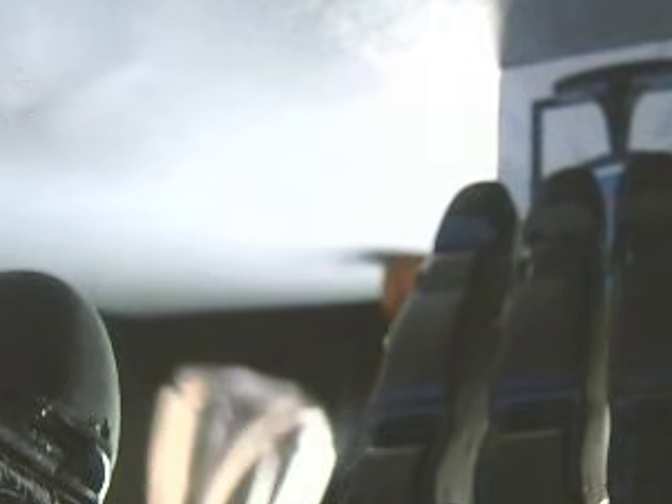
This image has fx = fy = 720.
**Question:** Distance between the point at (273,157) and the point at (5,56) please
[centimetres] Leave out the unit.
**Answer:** 9.1

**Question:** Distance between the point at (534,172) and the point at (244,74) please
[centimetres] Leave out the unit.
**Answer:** 9.0

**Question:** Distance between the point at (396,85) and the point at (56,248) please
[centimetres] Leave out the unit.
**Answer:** 30.8

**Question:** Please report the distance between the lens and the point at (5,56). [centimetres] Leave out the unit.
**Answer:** 22.6

